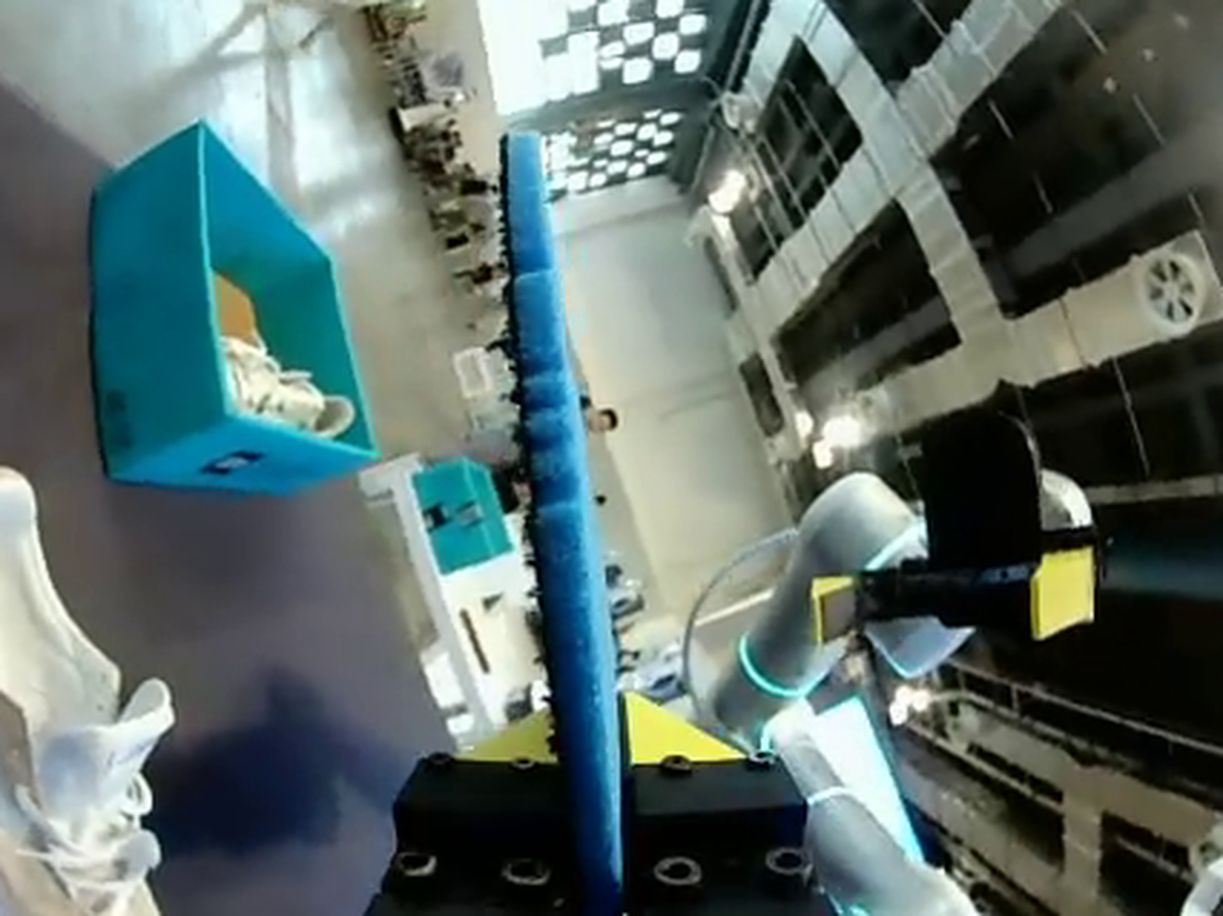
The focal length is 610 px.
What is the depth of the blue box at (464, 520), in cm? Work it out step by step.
Actual size ≈ 27.7 cm
Opposite edges: (447, 464), (478, 563)
Size in the image = √((478 − 447)² + (563 − 464)²) = 104 px
Distance = focal length × actual size ÷ size in the image = 610 × 27.7 ÷ 104 = 162.5 cm
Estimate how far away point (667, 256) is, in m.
8.837
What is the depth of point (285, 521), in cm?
69.1
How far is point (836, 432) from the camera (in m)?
8.116
